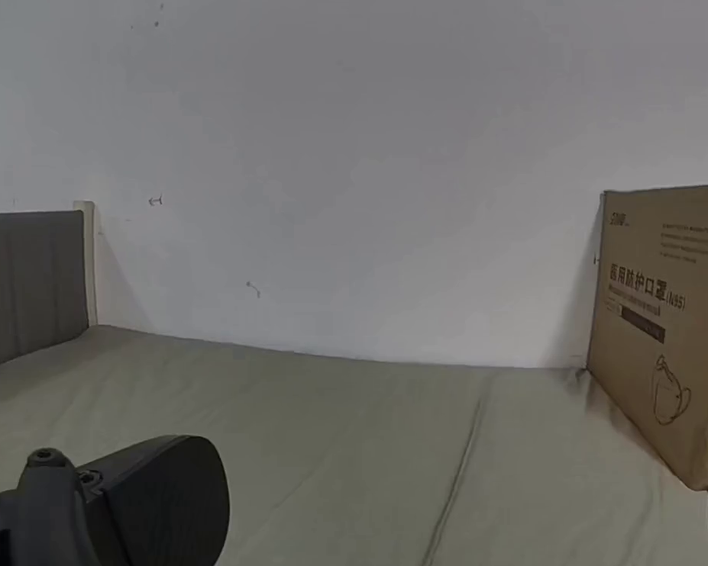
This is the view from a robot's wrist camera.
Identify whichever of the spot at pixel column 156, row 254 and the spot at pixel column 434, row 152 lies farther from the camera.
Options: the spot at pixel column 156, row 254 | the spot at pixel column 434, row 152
the spot at pixel column 156, row 254

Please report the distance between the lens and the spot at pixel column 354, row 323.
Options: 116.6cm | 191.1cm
116.6cm

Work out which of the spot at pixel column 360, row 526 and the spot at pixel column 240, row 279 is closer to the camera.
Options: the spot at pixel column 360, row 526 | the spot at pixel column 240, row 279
the spot at pixel column 360, row 526

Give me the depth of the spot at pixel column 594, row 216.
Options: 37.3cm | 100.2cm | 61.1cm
100.2cm

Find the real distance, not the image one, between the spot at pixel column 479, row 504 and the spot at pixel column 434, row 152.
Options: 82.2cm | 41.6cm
82.2cm

